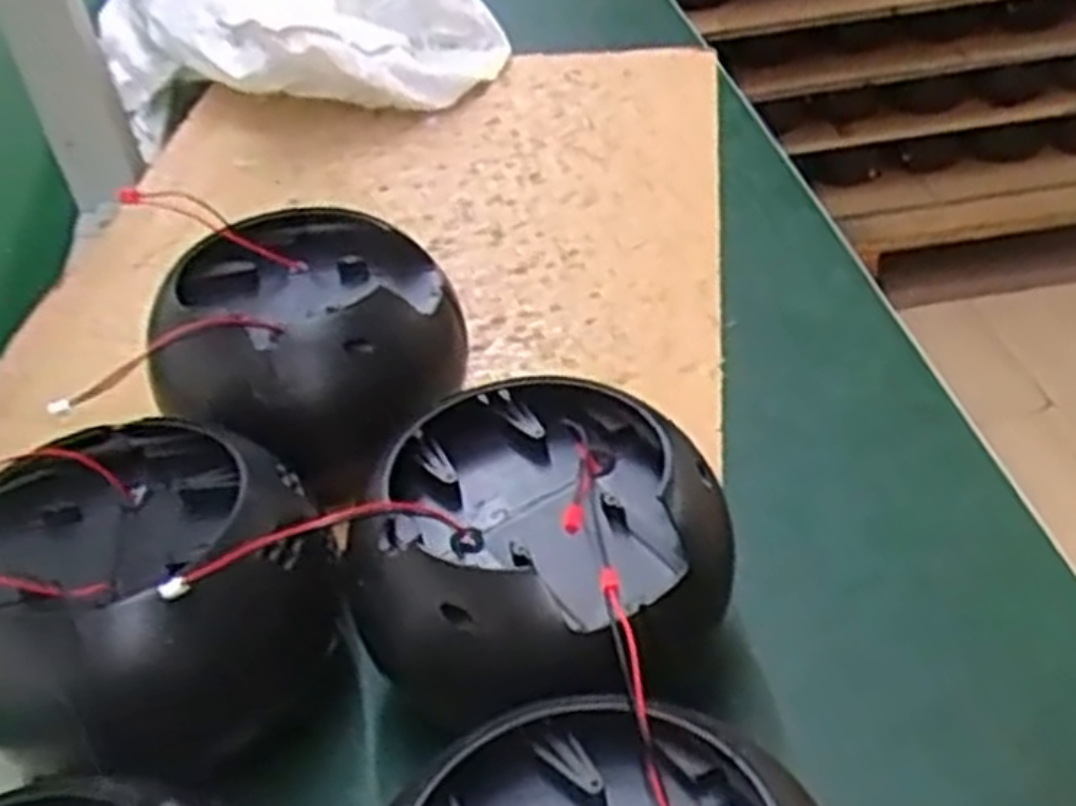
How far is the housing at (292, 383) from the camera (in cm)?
49.6
